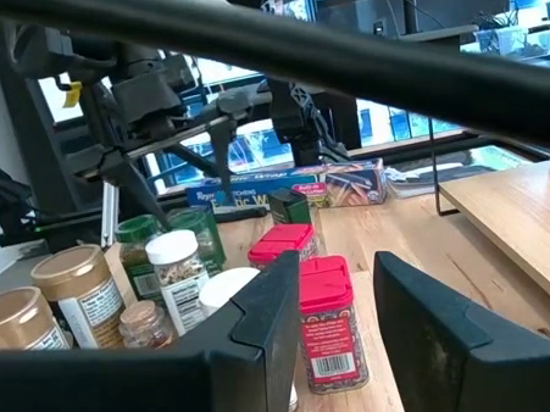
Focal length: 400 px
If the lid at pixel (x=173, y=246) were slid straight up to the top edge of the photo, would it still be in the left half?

yes

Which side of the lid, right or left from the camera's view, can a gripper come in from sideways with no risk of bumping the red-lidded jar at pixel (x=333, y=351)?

left

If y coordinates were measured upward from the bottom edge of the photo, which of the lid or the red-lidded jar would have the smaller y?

the red-lidded jar

